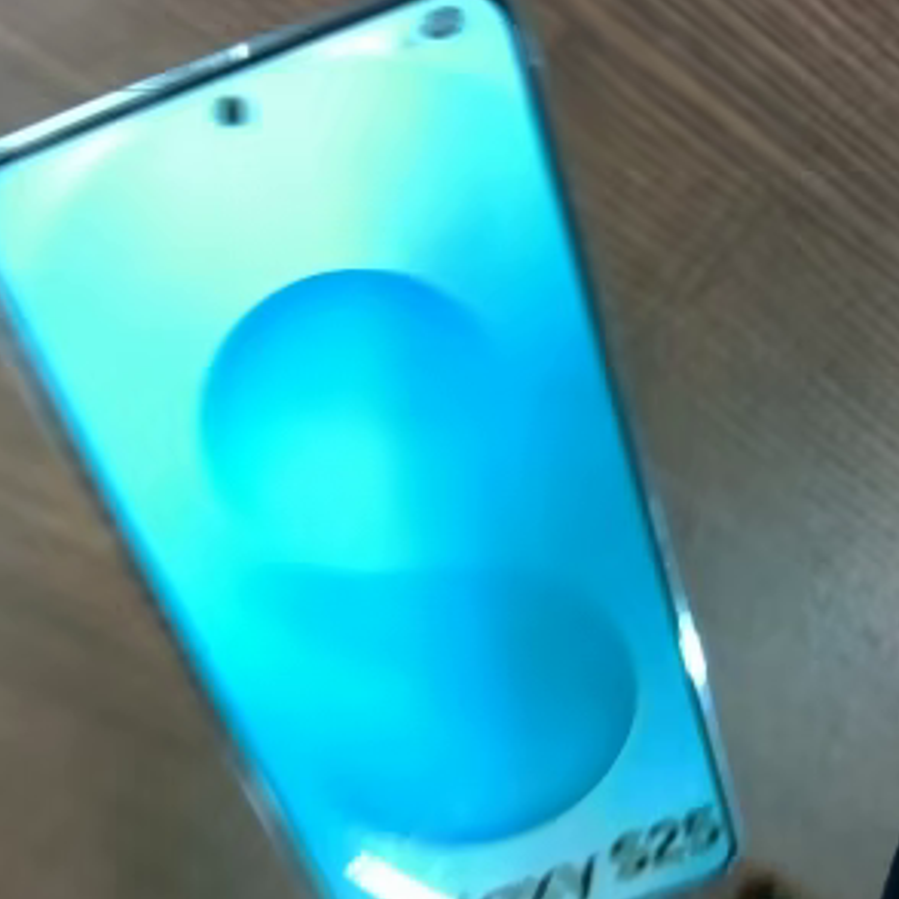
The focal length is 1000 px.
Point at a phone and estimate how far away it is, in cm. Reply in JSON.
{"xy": [270, 246], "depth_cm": 11.7}
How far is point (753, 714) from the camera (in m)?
0.167
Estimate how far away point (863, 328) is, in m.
0.143
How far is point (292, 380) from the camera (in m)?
0.124
